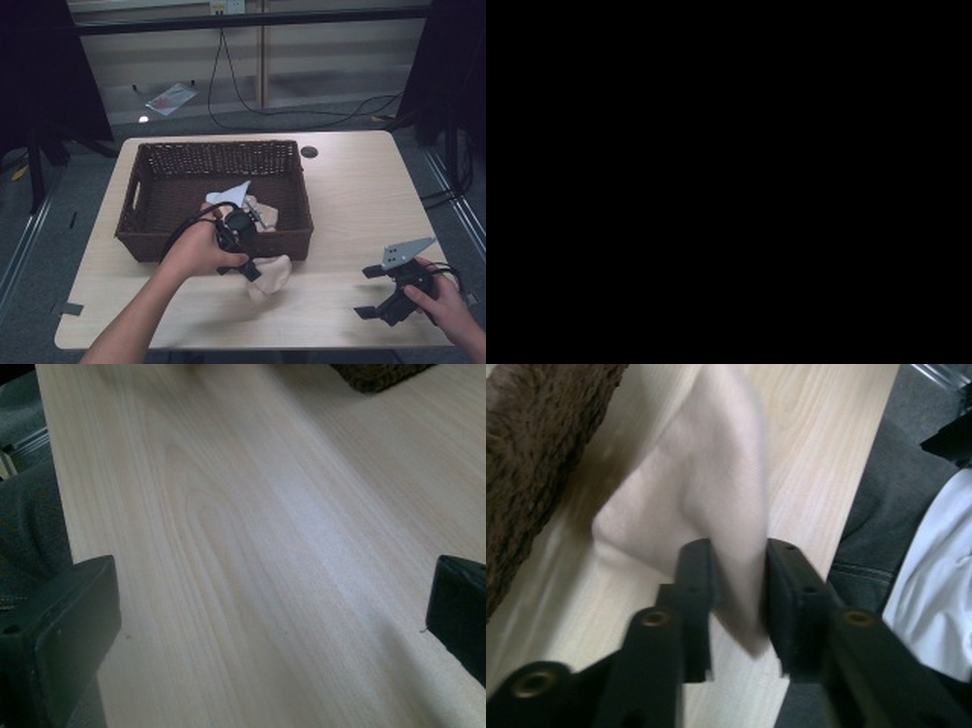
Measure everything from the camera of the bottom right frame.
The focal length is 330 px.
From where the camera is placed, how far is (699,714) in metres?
0.20

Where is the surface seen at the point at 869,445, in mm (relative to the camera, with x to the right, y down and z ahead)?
(103, -75, 251)

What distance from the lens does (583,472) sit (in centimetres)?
17.4

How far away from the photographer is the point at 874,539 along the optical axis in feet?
1.13

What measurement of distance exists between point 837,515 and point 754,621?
0.16 meters

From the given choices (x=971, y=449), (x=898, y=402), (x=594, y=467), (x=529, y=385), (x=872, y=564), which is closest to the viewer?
(x=529, y=385)

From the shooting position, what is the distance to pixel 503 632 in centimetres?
15.7

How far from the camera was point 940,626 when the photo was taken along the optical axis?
0.29 metres

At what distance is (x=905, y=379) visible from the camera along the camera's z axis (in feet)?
3.71

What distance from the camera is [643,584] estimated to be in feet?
0.61

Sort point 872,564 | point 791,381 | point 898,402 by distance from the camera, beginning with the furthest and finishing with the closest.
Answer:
1. point 898,402
2. point 872,564
3. point 791,381

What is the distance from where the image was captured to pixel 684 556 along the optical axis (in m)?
0.10

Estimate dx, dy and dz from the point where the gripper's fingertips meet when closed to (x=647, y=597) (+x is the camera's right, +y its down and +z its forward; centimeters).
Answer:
(-4.8, 2.2, 7.2)

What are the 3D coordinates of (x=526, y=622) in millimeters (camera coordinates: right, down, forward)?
(-104, 39, 161)

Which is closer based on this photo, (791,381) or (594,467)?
(594,467)

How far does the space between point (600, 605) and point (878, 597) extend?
0.26 meters

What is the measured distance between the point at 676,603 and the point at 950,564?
0.31 meters

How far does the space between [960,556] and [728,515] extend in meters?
0.29

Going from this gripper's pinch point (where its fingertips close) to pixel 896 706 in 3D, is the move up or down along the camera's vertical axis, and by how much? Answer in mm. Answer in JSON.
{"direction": "down", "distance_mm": 16}

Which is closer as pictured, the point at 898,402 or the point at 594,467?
the point at 594,467

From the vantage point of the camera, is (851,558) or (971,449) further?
(971,449)

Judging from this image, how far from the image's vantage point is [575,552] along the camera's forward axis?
0.17 metres

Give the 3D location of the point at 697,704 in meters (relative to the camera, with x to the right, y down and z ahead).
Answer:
(-0.019, 0.095, 0.196)

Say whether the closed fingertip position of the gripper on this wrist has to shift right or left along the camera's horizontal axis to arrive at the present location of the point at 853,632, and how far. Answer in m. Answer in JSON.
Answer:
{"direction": "right", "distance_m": 0.023}

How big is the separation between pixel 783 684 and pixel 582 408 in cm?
19.7

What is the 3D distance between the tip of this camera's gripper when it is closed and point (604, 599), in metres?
0.10

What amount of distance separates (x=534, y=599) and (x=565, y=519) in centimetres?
4.5
